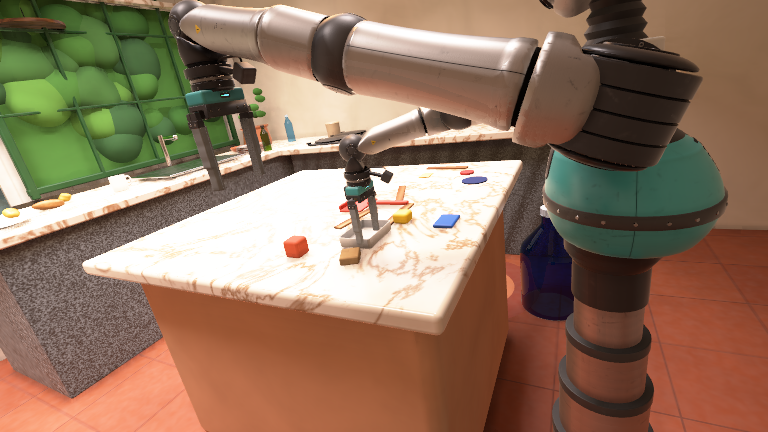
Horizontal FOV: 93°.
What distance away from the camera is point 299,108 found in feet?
12.241

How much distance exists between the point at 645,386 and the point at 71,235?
243.2cm

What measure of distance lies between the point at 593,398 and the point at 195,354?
4.209ft

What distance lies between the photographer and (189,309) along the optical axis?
4.051ft

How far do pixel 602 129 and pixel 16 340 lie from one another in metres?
2.822

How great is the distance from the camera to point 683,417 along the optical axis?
1328mm

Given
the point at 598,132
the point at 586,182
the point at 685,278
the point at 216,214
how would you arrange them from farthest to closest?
the point at 685,278
the point at 216,214
the point at 586,182
the point at 598,132

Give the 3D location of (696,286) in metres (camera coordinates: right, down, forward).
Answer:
(1.716, 0.387, 2.012)

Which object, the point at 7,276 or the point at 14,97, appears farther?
the point at 14,97

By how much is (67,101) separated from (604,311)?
3.418m

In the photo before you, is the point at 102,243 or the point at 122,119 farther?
the point at 122,119

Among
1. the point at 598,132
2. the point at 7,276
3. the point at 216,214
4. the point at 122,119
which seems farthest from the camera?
the point at 122,119

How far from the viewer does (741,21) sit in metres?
2.152

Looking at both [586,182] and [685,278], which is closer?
[586,182]

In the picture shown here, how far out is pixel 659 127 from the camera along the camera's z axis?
0.292 metres

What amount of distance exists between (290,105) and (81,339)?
8.641 ft

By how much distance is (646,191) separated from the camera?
405mm

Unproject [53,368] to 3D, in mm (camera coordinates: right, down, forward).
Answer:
(-1673, 772, 1855)

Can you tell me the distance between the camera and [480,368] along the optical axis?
1.283 m

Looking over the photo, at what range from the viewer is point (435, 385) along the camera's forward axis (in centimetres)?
89.1

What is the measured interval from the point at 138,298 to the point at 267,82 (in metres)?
2.472

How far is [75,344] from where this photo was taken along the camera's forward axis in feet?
6.312

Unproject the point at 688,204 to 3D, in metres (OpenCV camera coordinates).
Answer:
(0.331, -0.013, 0.398)
